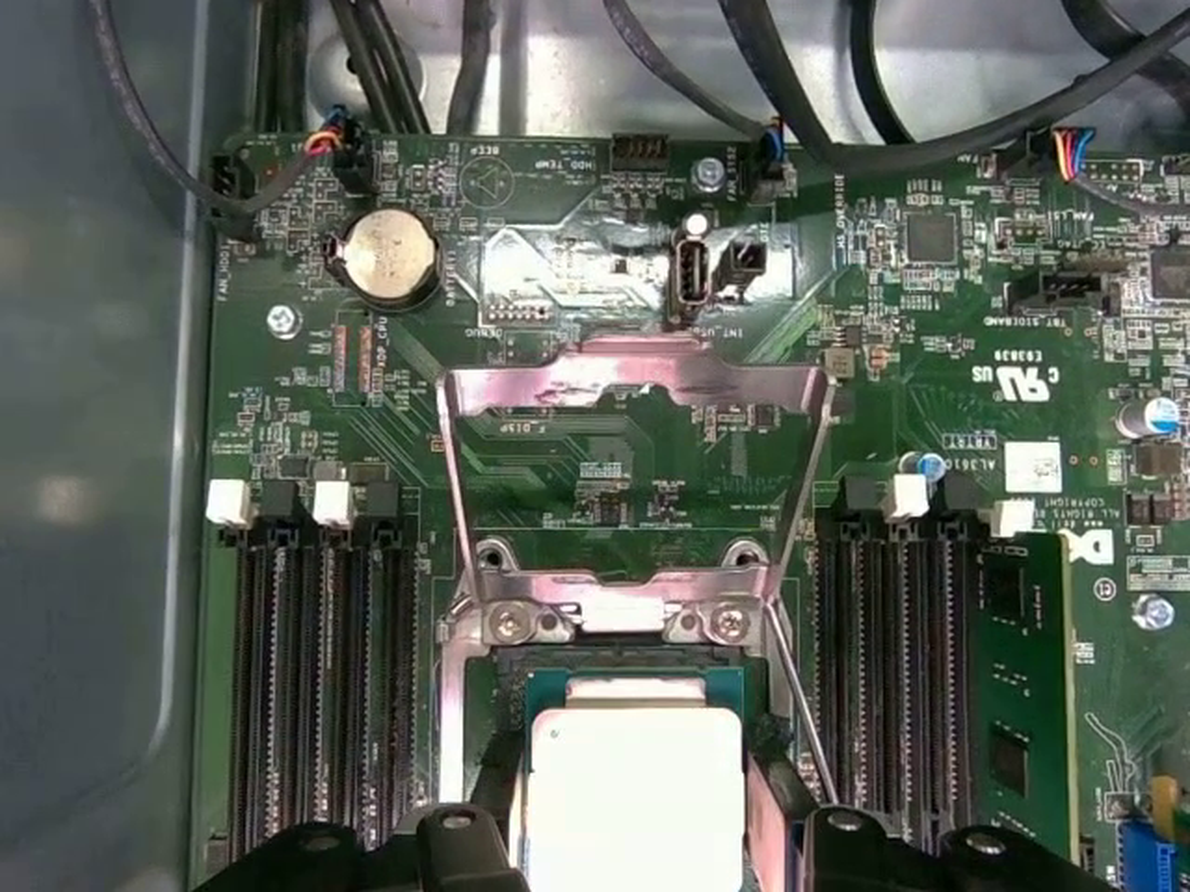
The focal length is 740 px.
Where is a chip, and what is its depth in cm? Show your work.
Location: (932, 236)
Opposite edges: (906, 238), (956, 238)
Apparent span = 956 − 906 = 50 px
Actual span ≈ 1.2 cm
Depth = focal length × actual span / apparent span = 740 × 1.2 / 50 = 17.8 cm
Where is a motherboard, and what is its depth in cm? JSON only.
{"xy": [986, 586], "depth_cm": 15.4}
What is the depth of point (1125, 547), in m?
0.167
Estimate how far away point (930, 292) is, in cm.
16.9
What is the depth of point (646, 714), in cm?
14.3
